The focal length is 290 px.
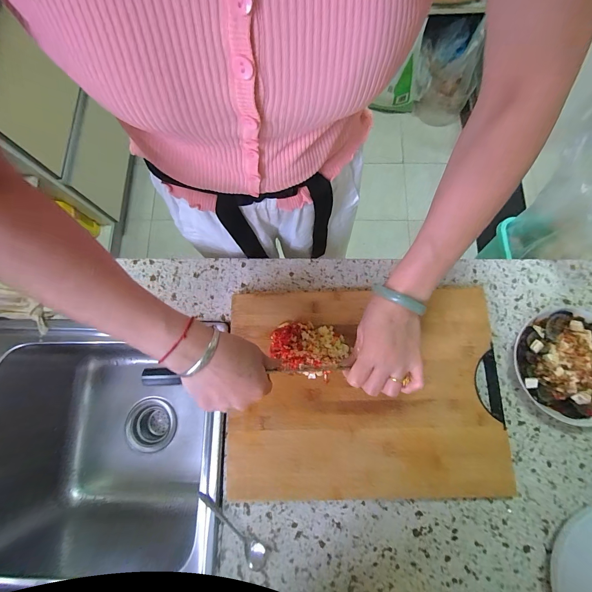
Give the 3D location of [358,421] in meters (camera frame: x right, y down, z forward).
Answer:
(0.091, 0.181, 0.425)

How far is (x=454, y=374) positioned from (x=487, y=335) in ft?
0.26

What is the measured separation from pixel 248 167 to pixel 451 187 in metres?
0.21

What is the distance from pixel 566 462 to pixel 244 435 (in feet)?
1.55

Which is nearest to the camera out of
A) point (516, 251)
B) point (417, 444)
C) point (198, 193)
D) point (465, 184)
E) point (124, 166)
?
point (465, 184)

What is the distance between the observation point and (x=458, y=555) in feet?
1.34

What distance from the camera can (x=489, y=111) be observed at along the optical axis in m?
0.27

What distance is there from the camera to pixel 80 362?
63.7 centimetres

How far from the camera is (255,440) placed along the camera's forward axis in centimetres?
42.4

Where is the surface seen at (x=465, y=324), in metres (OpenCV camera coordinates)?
(0.259, 0.043, 0.451)

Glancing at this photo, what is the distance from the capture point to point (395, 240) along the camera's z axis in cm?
134.7

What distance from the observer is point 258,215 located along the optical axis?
0.40m

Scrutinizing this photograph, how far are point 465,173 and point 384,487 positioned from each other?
0.40m

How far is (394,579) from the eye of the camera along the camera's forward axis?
0.40 m

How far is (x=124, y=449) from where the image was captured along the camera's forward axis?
0.67 metres

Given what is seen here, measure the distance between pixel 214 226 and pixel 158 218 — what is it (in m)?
1.11

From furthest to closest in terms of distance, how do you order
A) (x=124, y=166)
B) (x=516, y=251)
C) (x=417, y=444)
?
(x=124, y=166), (x=516, y=251), (x=417, y=444)

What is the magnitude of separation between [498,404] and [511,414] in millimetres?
35

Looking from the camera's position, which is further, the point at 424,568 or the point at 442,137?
the point at 442,137

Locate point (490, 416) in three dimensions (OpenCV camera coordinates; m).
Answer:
(0.281, 0.174, 0.426)

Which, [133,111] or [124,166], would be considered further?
[124,166]

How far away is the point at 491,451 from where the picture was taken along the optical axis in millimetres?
412

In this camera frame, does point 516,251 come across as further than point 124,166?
No
